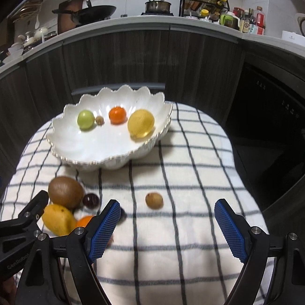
> Determine whether the loose longan @ (153, 200) is narrower than 2 in.
yes
> Estimate how far from the lens the mango @ (58, 221) is.
around 5.8 in
> how far away is the white scalloped bowl @ (99, 154) from the loose longan @ (153, 200)
around 6.2 in
> What distance is there between the kiwi @ (65, 192) and the mango @ (58, 221)?
around 1.9 in
> Need depth of the kiwi @ (65, 192) from the camera.
around 7.0 in
